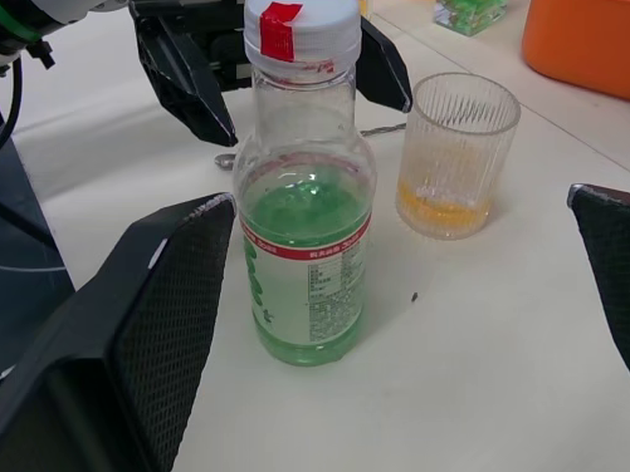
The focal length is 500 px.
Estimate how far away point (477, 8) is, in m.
0.551
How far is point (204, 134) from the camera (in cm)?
18.4
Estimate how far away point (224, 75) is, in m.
0.234
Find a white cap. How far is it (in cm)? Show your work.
Location: (323, 33)
Opposite edges: (244, 30), (360, 30)
Apparent span = 360 − 244 = 116 px
Real span ≈ 3.8 cm
Distance from the camera = focal length × real span / apparent span = 500 × 3.8 / 116 = 16.4 cm
